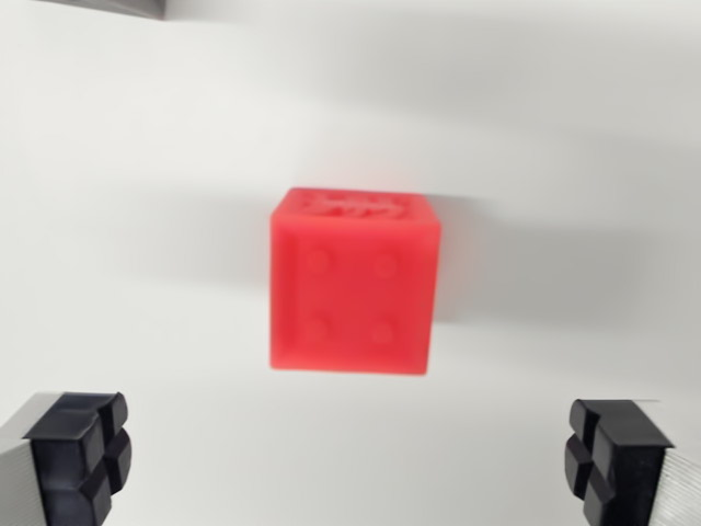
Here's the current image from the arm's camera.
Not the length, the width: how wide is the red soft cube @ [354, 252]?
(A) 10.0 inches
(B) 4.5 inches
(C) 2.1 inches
(C)

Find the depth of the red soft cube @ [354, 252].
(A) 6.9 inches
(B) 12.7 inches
(A)

